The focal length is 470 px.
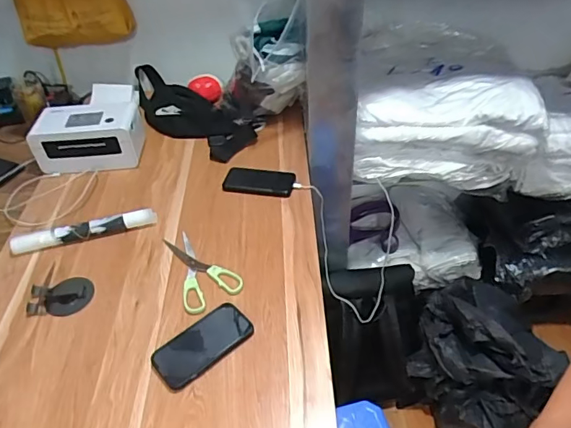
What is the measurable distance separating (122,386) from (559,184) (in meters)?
1.062

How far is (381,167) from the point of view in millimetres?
1106

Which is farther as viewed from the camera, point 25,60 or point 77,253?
point 25,60

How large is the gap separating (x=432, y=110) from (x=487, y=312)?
0.562m

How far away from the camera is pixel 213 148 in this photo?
3.634 ft

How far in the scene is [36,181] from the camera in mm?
1068

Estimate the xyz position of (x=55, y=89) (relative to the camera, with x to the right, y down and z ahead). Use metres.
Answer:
(-0.624, -0.339, 1.288)

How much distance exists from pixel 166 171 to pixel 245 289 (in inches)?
14.98

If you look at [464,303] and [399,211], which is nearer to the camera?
[464,303]

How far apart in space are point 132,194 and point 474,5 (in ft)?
3.108

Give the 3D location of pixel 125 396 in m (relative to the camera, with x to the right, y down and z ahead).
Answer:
(-0.228, 0.260, 0.674)

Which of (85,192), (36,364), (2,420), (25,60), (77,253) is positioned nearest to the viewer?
(2,420)

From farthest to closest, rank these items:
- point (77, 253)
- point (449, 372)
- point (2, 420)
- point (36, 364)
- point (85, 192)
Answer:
point (449, 372) → point (85, 192) → point (77, 253) → point (36, 364) → point (2, 420)

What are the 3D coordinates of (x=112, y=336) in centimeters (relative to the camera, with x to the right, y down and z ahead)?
(-27.3, 19.3, 74.9)

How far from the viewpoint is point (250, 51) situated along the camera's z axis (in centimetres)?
101.5

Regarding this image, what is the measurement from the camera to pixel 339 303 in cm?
120.2

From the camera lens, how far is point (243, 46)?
1006 millimetres

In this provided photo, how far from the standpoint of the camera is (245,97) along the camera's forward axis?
1.118 meters

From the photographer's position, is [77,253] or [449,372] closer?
[77,253]

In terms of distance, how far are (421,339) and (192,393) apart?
79.3cm

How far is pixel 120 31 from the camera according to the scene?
1190 mm

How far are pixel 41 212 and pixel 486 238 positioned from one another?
3.970 feet

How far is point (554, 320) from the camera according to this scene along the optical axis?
150.5 cm
